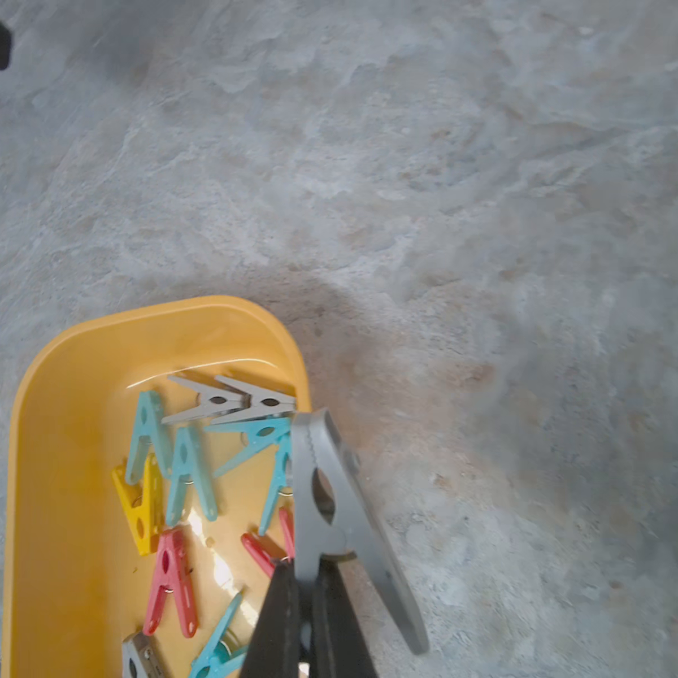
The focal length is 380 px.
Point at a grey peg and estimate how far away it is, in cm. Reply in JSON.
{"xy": [344, 533], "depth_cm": 8.4}
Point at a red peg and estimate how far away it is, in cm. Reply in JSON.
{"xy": [170, 570], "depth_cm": 22.3}
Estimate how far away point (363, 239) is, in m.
0.252
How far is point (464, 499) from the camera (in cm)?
21.2
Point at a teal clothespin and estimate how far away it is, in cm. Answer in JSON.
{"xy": [148, 431], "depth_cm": 24.1}
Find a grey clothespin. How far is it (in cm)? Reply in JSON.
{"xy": [220, 401], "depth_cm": 23.7}
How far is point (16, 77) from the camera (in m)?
0.356
